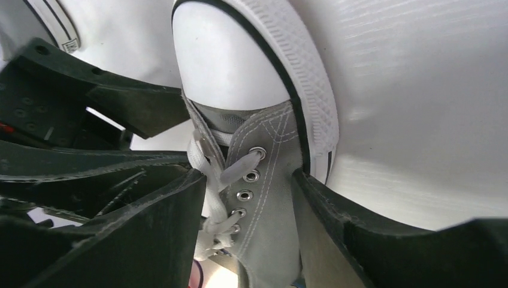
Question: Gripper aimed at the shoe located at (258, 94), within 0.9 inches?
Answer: no

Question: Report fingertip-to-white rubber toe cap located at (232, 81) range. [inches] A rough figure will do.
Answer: I'd put it at 2 inches.

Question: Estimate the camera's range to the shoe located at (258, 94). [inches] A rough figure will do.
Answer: Maybe 5 inches.

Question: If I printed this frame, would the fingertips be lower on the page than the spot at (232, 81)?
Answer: Yes.

